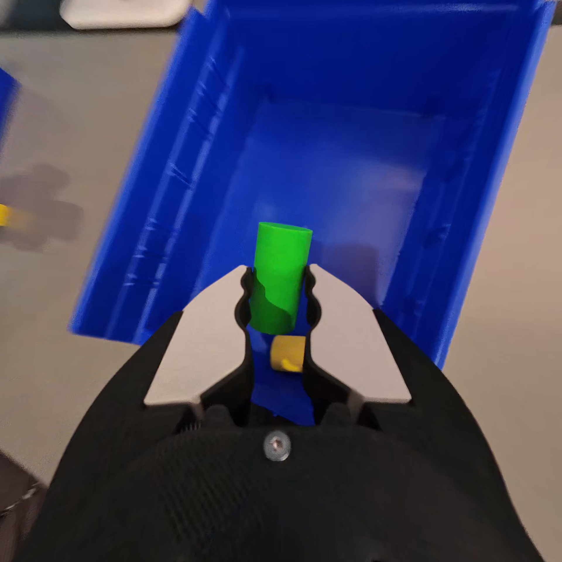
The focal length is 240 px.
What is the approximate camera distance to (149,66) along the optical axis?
313 mm

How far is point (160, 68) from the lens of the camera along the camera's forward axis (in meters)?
0.31

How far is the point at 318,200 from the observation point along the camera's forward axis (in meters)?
0.23

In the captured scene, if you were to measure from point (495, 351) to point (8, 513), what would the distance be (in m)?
0.57

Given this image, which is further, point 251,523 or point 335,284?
point 335,284

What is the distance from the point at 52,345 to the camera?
0.30 metres

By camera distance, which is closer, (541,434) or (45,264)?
(541,434)

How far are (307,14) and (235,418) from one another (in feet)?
1.06

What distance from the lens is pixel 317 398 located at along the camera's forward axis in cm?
7.4

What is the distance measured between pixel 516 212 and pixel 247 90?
0.27 meters

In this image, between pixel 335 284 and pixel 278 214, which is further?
pixel 278 214

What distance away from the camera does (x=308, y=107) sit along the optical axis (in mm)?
244

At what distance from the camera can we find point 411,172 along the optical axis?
0.21 meters

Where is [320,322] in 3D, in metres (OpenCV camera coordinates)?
(0.015, 0.015, 0.088)

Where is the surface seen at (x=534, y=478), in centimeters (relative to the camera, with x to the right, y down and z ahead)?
(18.6, 14.6, 17.4)

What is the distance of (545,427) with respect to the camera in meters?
0.17

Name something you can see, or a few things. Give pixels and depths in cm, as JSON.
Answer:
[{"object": "green cylinder block", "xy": [281, 275], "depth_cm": 12.8}, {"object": "open blue bin", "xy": [188, 194], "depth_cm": 21.1}, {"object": "yellow block", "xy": [288, 354], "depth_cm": 19.2}]

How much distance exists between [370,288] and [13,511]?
20.18 inches
